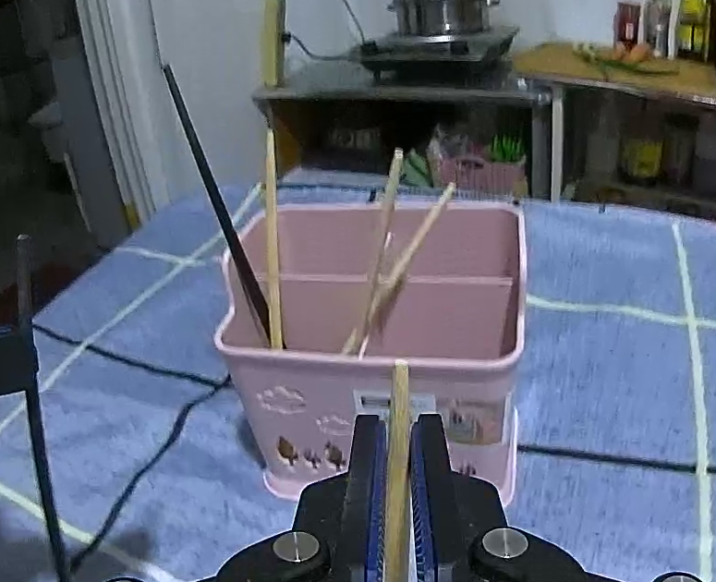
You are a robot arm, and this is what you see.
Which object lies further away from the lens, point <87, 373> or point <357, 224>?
point <87, 373>
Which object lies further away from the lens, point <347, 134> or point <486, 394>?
point <347, 134>
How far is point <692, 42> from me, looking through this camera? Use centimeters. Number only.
115.1
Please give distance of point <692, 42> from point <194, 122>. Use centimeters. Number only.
124.2
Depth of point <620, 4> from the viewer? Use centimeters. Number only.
124.1
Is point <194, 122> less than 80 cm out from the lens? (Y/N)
N
